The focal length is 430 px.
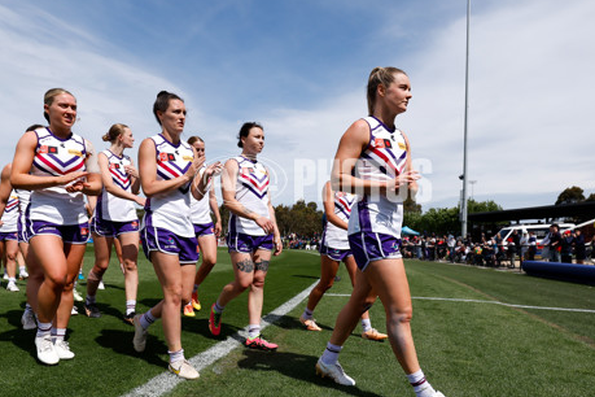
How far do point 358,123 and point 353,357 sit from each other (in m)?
2.29

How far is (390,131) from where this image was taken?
3117 millimetres

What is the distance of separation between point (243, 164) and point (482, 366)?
9.84 ft

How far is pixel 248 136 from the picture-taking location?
4.72m

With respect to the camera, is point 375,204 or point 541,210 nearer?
point 375,204

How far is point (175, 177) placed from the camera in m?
3.65

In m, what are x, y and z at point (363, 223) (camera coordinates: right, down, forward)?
(0.45, 0.17, 2.92)

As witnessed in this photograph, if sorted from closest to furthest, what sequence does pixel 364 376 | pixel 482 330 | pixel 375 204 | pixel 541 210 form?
pixel 375 204, pixel 364 376, pixel 482 330, pixel 541 210

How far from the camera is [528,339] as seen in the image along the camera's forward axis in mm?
4918

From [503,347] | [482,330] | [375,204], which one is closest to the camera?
[375,204]

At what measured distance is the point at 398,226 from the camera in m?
3.00

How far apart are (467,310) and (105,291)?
20.9 ft

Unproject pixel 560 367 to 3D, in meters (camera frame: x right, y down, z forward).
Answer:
(2.33, 1.50, 3.82)

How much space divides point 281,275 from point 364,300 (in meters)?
9.37

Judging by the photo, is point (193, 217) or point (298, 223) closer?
point (193, 217)

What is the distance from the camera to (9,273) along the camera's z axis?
26.2 ft

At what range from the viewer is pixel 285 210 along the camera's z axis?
255 feet

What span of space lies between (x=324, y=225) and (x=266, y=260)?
1.23 m

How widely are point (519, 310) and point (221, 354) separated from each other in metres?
5.23

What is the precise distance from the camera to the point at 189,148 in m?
3.86

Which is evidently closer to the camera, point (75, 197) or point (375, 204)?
point (375, 204)

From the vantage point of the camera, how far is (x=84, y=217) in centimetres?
397

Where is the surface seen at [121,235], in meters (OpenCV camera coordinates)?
(-2.32, 0.48, 5.85)
